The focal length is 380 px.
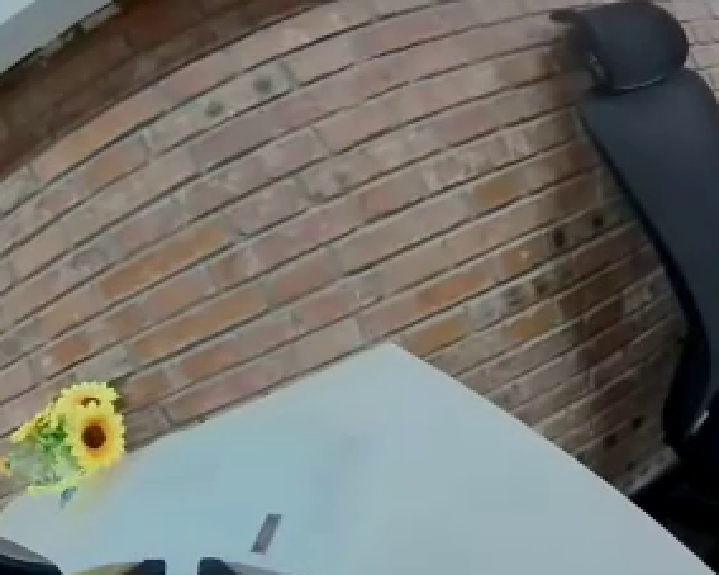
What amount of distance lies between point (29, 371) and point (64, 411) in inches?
6.68

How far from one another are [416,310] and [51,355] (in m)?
0.62

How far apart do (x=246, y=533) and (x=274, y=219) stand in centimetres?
44.4

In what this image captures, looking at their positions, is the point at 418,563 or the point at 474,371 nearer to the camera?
the point at 418,563

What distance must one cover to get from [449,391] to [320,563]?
0.826ft

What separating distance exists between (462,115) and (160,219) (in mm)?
514

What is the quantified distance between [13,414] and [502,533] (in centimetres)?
74.1

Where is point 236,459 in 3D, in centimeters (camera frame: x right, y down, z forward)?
(-14.2, 21.5, 43.3)

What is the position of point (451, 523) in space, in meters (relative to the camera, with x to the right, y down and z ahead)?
(0.079, 0.164, 0.264)

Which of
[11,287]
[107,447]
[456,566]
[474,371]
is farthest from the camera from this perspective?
[474,371]

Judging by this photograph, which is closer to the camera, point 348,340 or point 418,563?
point 418,563

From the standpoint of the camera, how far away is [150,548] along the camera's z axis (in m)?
0.29

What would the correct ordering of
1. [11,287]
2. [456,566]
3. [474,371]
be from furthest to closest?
[474,371]
[11,287]
[456,566]

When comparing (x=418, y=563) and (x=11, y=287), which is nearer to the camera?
(x=418, y=563)

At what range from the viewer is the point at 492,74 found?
0.69 m

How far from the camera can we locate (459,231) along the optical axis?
0.68m

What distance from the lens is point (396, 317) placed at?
2.167 feet

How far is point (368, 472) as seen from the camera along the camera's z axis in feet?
1.14

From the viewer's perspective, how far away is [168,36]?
523mm

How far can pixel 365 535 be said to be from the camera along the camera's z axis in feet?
0.88

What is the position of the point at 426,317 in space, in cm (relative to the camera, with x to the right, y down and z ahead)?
(11.1, 4.8, 67.7)

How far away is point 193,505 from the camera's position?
0.35 meters

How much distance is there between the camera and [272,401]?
1.886 ft
